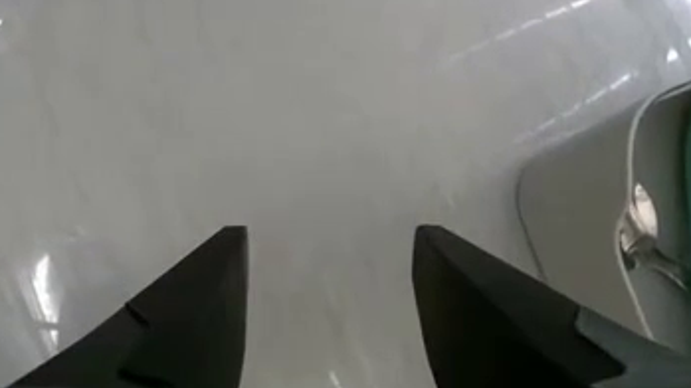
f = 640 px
What's the depth of point 478,72 in this frame? Answer: The camera is 28.3 cm from point 478,72.
Point 268,369 from point 478,72, distance? Answer: About 15.2 cm.
Give the depth of point 218,111 relative to the camera. Answer: Point 218,111 sits about 25.3 cm away.
Please tell me whether point 527,80 or point 268,369 is farther from the camera. Answer: Point 527,80 is farther.
For point 658,20 and point 222,254, how much farther from the camera is the first? Answer: Around 21.7 cm deeper.
What's the z-distance of point 608,2 from the camera? Answer: Looks like 30.4 cm.
How long would a straight line from point 527,80 to point 608,2 be? Answer: roughly 5.9 cm
How far does point 658,20 sit from point 218,111? Answer: Somewhere around 21.0 cm.
